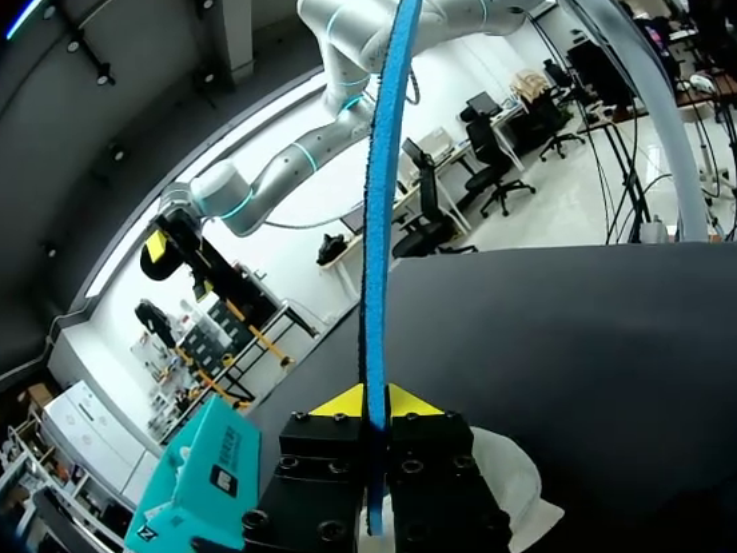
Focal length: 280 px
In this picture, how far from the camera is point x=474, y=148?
8.7 feet
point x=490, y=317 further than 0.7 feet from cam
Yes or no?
yes
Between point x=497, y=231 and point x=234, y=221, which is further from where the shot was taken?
point x=497, y=231
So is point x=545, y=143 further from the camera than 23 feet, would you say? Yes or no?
no
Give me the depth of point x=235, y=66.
6.8 feet
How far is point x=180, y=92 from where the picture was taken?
6.8 feet
